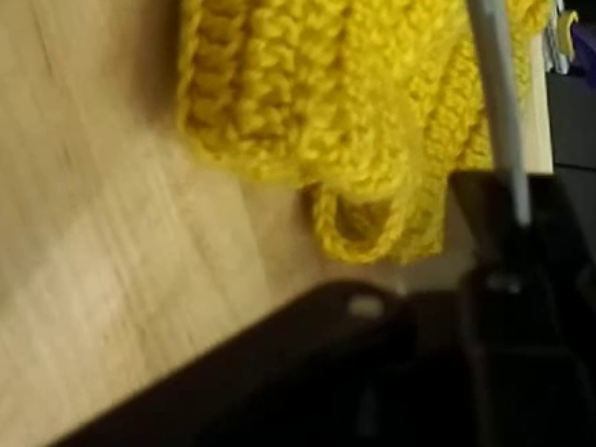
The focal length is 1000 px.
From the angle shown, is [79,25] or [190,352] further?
[190,352]

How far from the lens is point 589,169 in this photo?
3320 mm

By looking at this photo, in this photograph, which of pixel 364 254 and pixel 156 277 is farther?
pixel 364 254

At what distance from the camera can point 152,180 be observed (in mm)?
256

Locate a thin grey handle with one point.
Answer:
[497, 71]

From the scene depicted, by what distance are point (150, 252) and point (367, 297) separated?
0.144 m

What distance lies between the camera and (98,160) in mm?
239

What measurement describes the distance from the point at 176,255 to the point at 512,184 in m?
0.133

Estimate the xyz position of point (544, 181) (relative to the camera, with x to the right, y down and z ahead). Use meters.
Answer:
(0.040, -0.007, 0.162)

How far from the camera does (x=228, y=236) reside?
11.30 inches

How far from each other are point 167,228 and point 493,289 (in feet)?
0.494

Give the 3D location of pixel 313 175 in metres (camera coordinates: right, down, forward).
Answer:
(0.004, -0.012, 0.250)

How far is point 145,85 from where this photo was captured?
24.8 centimetres

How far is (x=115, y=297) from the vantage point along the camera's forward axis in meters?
0.253

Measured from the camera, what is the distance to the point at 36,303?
232mm

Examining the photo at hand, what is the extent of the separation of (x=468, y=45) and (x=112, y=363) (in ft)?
0.571

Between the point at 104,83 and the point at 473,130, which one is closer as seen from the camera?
the point at 104,83

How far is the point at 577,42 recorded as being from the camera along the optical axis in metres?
0.933
